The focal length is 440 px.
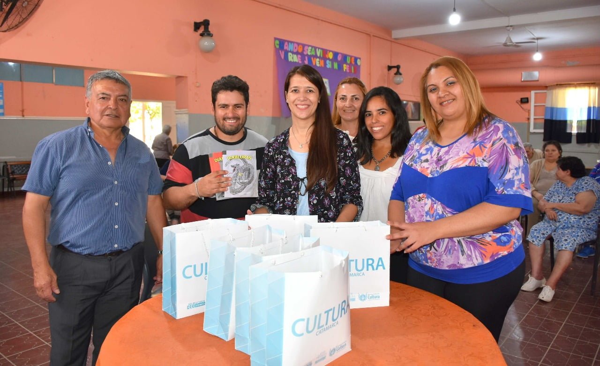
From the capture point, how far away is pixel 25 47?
4.81 m

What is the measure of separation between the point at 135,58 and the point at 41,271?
4.46 m

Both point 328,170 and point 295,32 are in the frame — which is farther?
point 295,32

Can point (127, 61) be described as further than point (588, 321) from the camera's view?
Yes

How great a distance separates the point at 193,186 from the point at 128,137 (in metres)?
0.43

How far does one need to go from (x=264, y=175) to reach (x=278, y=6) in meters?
6.08

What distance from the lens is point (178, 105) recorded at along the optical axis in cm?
661

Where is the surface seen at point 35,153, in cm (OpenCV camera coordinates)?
(-116, -13, 194)

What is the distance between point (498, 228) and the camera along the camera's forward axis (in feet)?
5.58

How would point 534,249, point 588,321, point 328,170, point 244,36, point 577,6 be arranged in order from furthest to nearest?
1. point 577,6
2. point 244,36
3. point 534,249
4. point 588,321
5. point 328,170

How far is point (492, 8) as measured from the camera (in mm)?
8555

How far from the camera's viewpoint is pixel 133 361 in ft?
3.98

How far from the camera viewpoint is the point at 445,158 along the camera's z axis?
1729mm

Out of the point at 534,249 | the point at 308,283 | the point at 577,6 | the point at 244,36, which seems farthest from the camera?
the point at 577,6

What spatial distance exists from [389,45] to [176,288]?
9.91 m

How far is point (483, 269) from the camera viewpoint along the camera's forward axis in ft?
5.53

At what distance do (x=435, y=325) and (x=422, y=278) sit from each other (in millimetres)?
441

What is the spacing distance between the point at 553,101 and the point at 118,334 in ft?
46.4

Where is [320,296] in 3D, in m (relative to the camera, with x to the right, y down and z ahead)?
(0.05, 0.29, 1.11)

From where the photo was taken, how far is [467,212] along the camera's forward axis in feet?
5.32

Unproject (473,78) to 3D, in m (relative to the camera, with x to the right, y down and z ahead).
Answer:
(0.69, -0.41, 1.76)

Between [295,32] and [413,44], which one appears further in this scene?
[413,44]

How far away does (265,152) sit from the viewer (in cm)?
218
